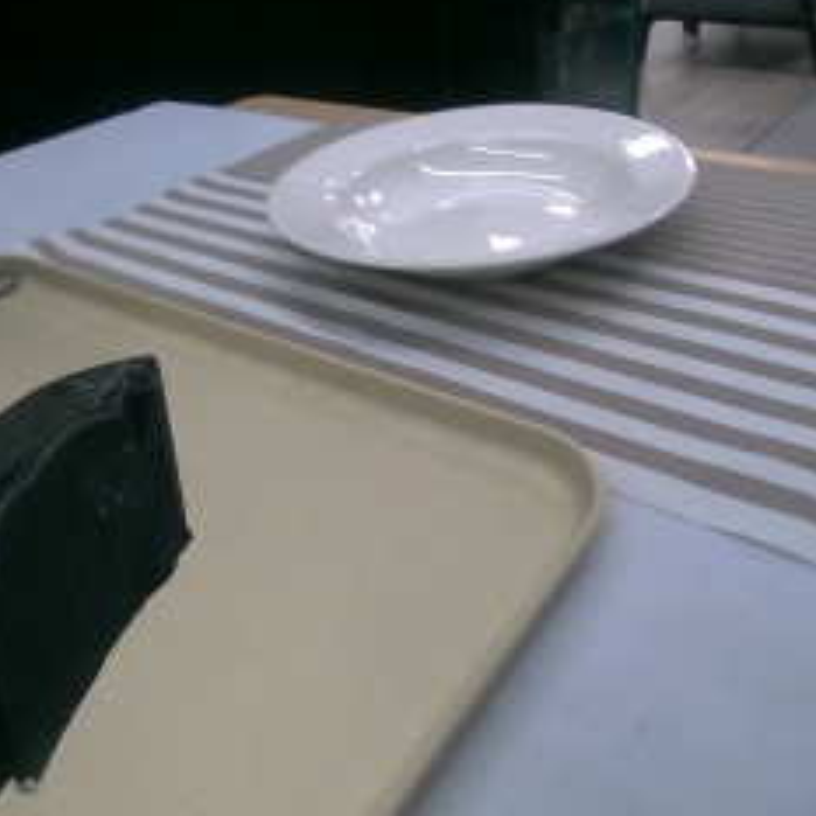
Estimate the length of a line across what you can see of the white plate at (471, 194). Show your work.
Real size ≈ 20.5 cm
Opposite edges: (274, 190), (688, 190)
Size in the image = 688 − 274 = 414 px
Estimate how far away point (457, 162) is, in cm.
44.9
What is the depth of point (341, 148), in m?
0.434
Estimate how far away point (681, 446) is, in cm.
26.0
